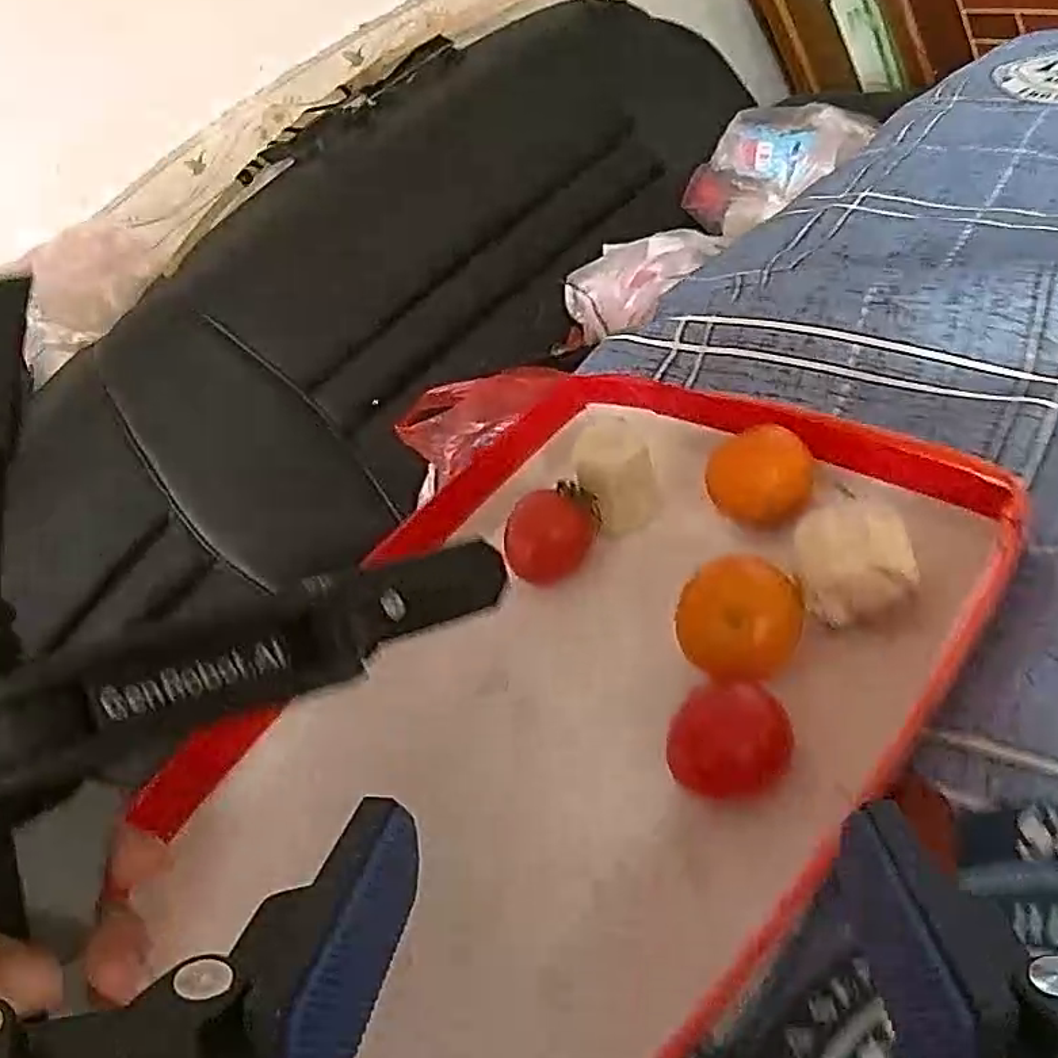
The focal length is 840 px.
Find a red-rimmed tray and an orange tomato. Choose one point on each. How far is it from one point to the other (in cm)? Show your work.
Red-rimmed tray: pixel (598, 909), depth ≈ 21.0 cm
Orange tomato: pixel (740, 610), depth ≈ 22.4 cm
Gap across the image ≈ 8.8 cm
Depth gap = 22.4 − 21.0 = 1.4 cm
Distance = √(gap across the image² + depth gap²) = √(8.8² + 1.4²) = 8.9 cm
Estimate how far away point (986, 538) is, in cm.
23.2
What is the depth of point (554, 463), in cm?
33.7
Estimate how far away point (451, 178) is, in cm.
97.2
